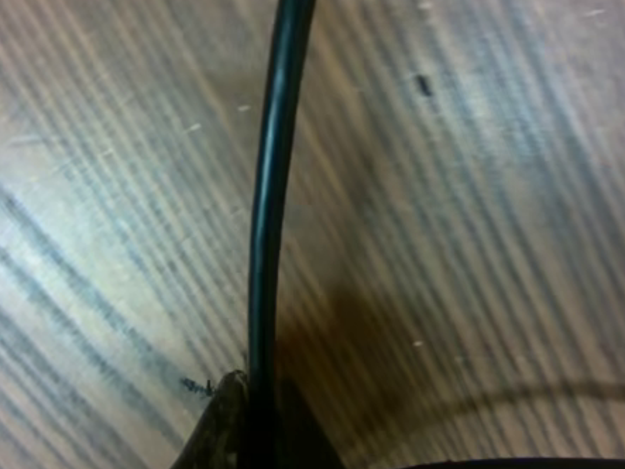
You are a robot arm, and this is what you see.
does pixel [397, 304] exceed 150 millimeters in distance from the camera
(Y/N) N
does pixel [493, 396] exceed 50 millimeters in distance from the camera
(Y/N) Y
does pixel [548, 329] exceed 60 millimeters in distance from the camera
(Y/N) Y
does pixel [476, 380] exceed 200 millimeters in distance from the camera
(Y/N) N
